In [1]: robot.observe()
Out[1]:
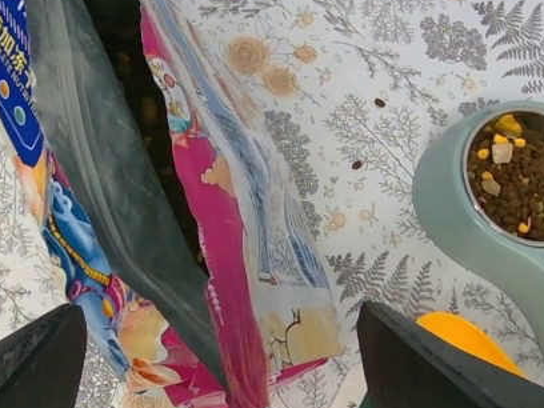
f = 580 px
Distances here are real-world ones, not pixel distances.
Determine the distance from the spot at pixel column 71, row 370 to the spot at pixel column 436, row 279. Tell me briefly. Looks like 16.3 inches.
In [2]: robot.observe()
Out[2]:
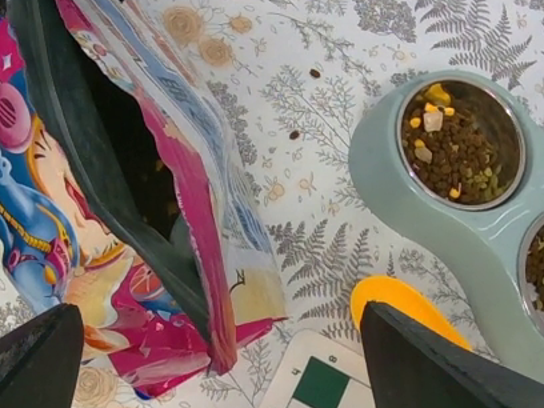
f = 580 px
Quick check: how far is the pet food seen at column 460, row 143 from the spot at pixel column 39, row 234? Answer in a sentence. It's about 14.5 inches.
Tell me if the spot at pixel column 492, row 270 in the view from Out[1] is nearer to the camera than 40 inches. Yes
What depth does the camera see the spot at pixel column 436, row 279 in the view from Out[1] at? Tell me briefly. Roughly 19.7 inches.
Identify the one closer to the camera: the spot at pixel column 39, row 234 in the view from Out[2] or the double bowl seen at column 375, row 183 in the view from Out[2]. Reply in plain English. The spot at pixel column 39, row 234 in the view from Out[2], it seems.
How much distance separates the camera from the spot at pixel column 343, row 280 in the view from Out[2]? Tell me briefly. Roughly 19.5 inches from the viewpoint.
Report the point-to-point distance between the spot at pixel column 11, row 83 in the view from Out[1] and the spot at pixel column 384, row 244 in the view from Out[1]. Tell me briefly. Just about 12.6 inches.
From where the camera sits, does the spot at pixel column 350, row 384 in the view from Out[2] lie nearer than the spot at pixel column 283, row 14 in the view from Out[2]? Yes
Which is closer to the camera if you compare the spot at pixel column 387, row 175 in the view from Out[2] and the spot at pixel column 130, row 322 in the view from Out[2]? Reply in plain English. the spot at pixel column 130, row 322 in the view from Out[2]
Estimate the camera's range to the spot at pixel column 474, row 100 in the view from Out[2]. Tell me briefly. Approximately 20.8 inches.
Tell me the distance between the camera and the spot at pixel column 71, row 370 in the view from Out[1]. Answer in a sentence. The spot at pixel column 71, row 370 in the view from Out[1] sits about 5.2 inches away.
